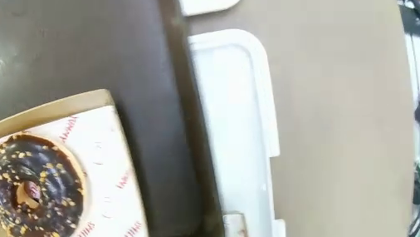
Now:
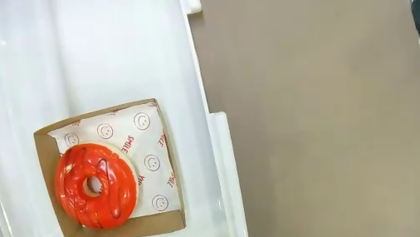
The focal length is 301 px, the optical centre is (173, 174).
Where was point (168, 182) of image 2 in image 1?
out of view
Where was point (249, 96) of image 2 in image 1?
[297, 205]
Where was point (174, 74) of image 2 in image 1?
[253, 191]
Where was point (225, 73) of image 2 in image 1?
[285, 190]
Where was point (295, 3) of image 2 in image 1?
[337, 144]
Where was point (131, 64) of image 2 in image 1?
[224, 181]
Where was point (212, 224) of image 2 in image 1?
out of view
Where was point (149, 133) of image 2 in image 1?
[232, 226]
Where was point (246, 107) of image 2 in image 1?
[294, 212]
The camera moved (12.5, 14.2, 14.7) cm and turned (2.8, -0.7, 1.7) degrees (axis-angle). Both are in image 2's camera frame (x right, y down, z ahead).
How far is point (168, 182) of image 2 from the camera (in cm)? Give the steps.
Same point in image 1: out of view, so can't triangulate
Depth ≈ 31.3 cm
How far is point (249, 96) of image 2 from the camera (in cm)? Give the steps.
Same point in image 1: (297, 205)
Lens distortion: too large to triangulate
Depth ≈ 28.8 cm
